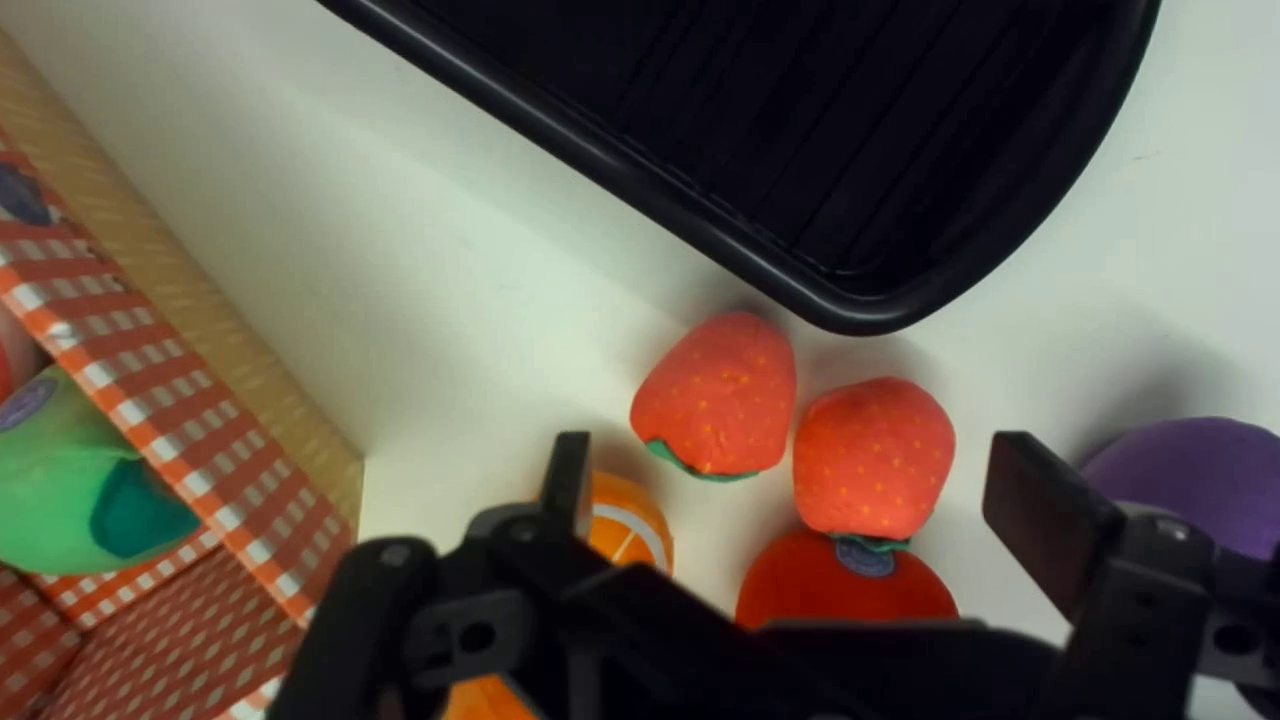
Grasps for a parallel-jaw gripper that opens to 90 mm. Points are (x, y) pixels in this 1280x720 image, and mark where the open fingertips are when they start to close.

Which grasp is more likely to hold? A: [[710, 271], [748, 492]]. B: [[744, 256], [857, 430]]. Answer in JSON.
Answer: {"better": "A", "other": "slips"}

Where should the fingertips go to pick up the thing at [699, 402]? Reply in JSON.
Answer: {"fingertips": [[664, 304], [771, 480]]}

